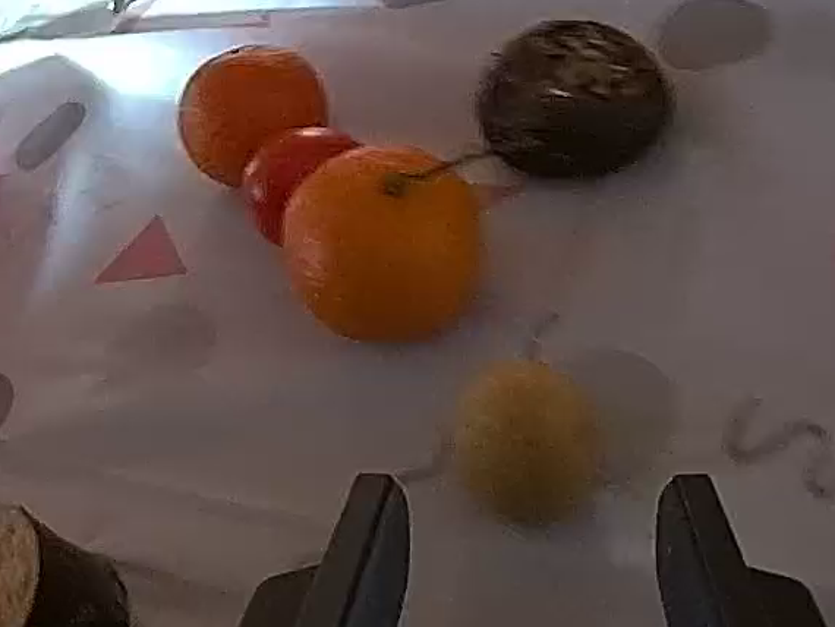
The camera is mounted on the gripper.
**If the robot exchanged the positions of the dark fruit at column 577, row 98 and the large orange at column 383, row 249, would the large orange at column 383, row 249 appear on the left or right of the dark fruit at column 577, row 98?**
right

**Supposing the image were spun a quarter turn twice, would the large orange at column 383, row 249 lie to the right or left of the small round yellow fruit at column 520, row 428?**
right

